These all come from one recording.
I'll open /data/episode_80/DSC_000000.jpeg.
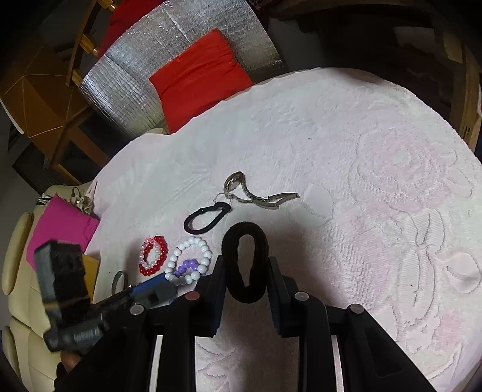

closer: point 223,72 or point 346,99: Point 346,99
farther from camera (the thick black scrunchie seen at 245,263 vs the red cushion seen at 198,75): The red cushion
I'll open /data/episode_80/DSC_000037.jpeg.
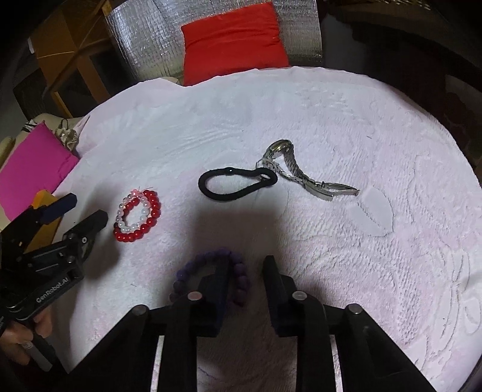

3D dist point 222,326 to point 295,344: 4.8 centimetres
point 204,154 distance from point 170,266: 12.6 centimetres
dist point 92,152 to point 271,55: 66.6 centimetres
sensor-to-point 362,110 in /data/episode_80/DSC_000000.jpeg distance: 20.3 centimetres
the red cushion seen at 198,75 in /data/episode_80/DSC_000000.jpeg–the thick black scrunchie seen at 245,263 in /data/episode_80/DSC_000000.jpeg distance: 75.3 centimetres
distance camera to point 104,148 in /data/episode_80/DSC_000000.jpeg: 80.5 centimetres
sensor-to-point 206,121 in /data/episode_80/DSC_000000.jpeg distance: 44.7 centimetres
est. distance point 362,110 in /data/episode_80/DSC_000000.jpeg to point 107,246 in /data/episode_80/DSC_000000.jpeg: 59.5 centimetres
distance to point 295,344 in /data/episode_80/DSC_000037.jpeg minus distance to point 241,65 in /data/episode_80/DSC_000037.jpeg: -40.1 centimetres
